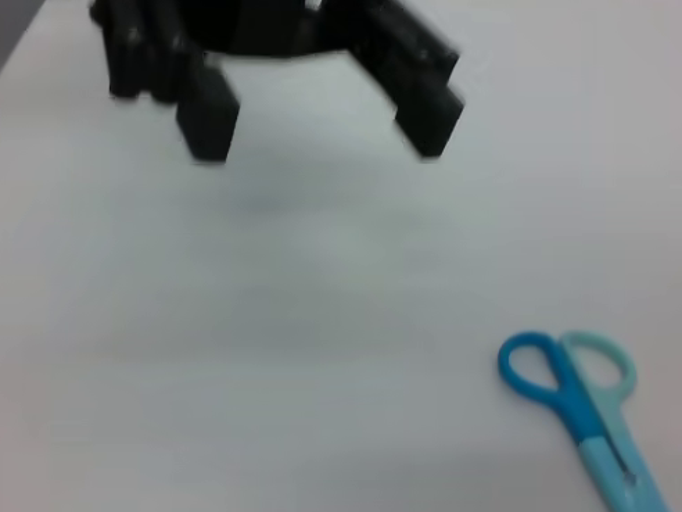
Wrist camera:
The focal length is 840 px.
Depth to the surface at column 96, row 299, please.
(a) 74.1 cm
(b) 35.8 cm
b
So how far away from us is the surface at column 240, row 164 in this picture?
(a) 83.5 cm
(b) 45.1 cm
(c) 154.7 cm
b
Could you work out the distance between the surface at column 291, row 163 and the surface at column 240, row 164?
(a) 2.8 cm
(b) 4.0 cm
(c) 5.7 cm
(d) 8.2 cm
a
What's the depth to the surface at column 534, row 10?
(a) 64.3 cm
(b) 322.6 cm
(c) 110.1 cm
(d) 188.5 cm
a
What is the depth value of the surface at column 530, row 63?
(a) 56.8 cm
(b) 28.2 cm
a
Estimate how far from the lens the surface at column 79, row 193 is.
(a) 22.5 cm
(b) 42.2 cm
b
